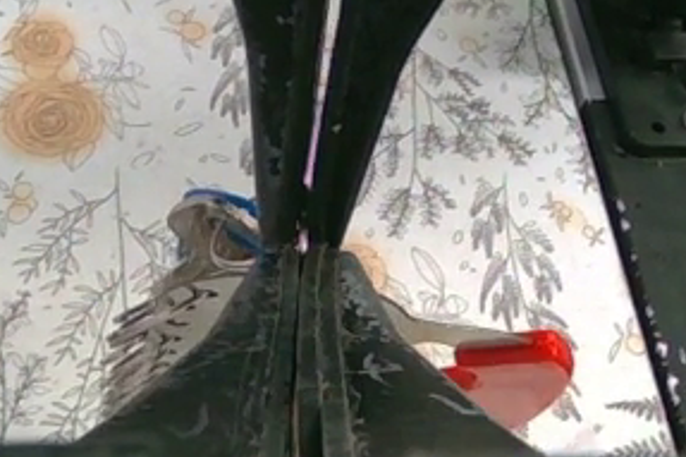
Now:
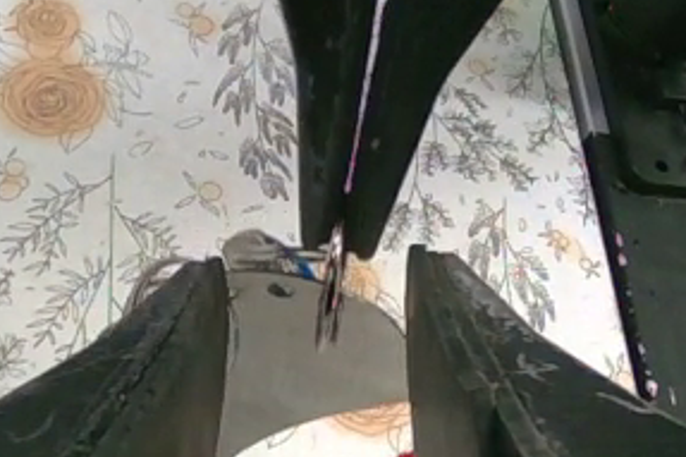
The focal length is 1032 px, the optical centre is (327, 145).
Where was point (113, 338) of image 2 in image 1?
on the gripper
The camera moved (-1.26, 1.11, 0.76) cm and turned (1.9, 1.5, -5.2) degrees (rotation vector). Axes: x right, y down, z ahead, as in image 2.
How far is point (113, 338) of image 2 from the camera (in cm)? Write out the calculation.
Match in image 1: it moves with the camera, so can't triangulate
Depth by eye ≈ 10.4 cm
